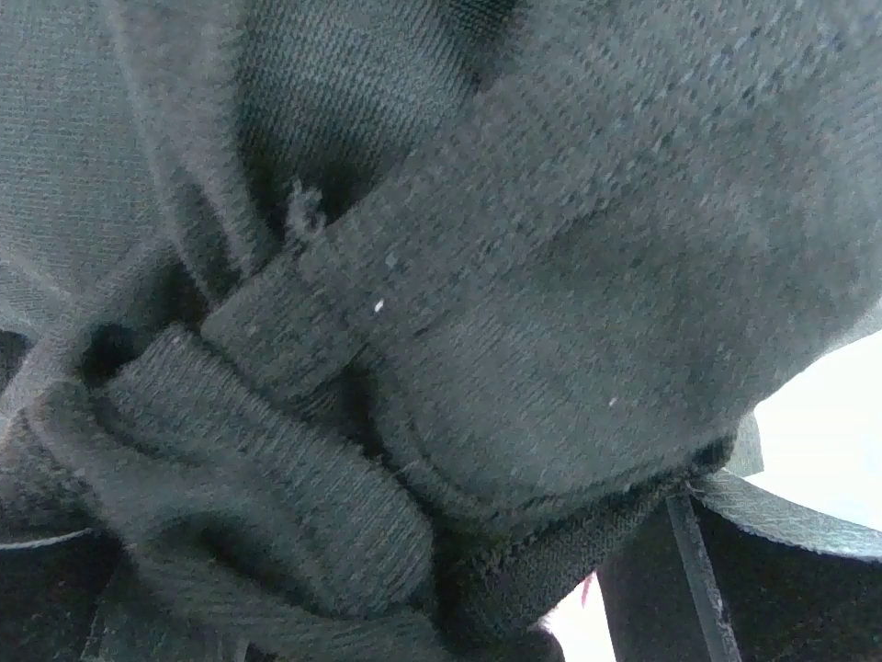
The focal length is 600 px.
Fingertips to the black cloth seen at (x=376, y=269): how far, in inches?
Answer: About 4 in.
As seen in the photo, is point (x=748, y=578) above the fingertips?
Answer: No.
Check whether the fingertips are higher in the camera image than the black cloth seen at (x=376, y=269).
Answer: No.
